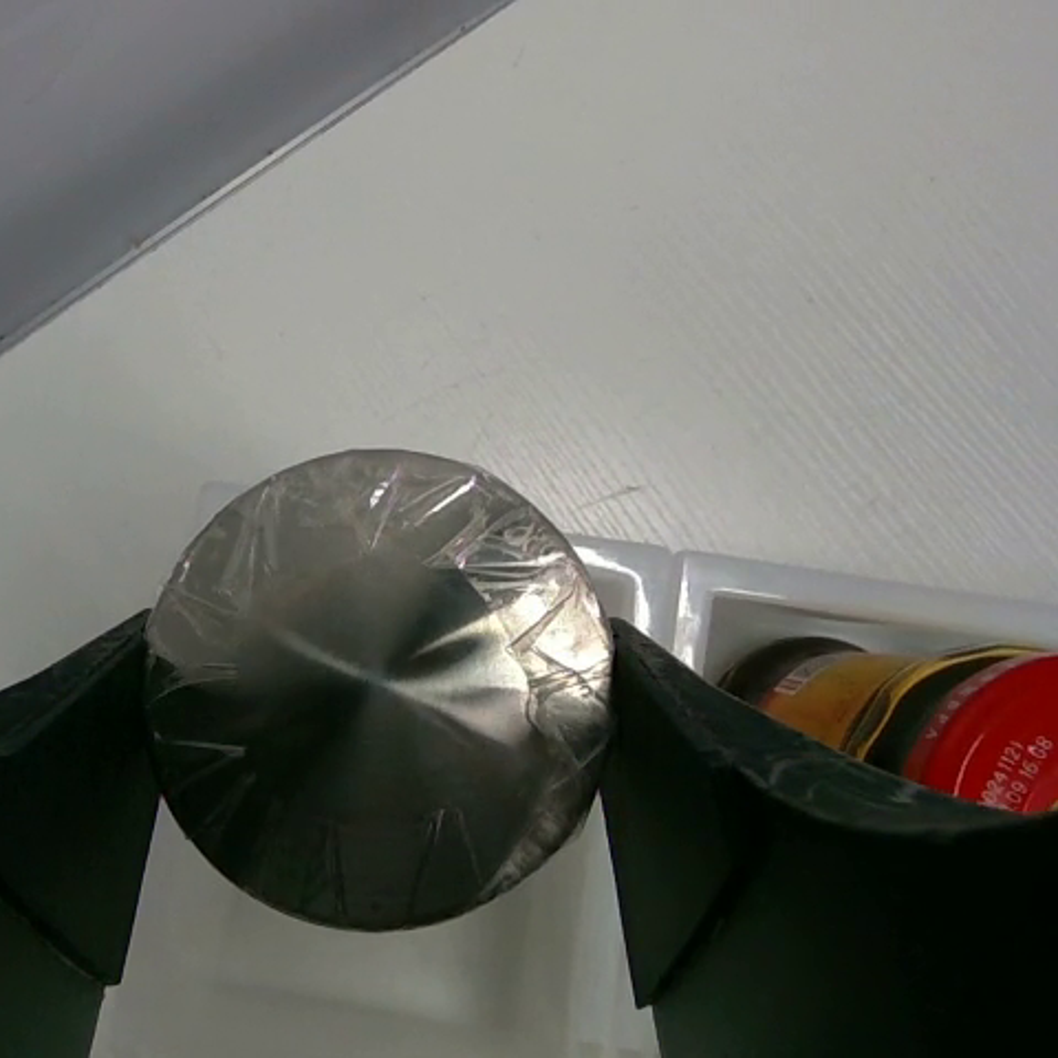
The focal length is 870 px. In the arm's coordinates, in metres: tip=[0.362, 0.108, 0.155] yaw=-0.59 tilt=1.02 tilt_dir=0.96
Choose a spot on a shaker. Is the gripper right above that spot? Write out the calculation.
Shaker: at (378, 686)
Where the gripper would land: (384, 634)
Gap right in the image: about -0.001 m
Gap up in the image: about -0.008 m
Image right, in the arm's axes = (cos(yaw), sin(yaw)) = (cos(-0.59), sin(-0.59)) = (0.831, -0.556)
Image up, in the arm's axes = (-sin(yaw), cos(yaw)) = (0.556, 0.831)
Move = gap right * image right + gap up * image up = -0.001 * (0.831, -0.556) + (-0.008) * (0.556, 0.831) = (-0.005, -0.006) m
Goal = tip + move = (0.362, 0.108) + (-0.005, -0.006) = (0.357, 0.102) m
Distance to move = sqrt((-0.005)^2 + (-0.006)^2) = 0.008 m
Lined up (within 0.02 m)? 0.008 < 0.02, so yes
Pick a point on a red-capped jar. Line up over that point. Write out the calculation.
Red-capped jar: at (962, 715)
Where the gripper would land: (384, 634)
Gap right in the image: about 0.103 m
Gap up in the image: about -0.013 m
Image right, in the arm's axes = (cos(yaw), sin(yaw)) = (cos(-0.59), sin(-0.59)) = (0.831, -0.556)
Image up, in the arm's axes = (-sin(yaw), cos(yaw)) = (0.556, 0.831)
Move = gap right * image right + gap up * image up = 0.103 * (0.831, -0.556) + (-0.013) * (0.556, 0.831) = (0.078, -0.068) m
Goal = tip + move = (0.362, 0.108) + (0.078, -0.068) = (0.440, 0.040) m
Distance to move = sqrt(0.078^2 + (-0.068)^2) = 0.103 m
Lined up before the move (within 0.02 m)? 0.103 >= 0.02, so no
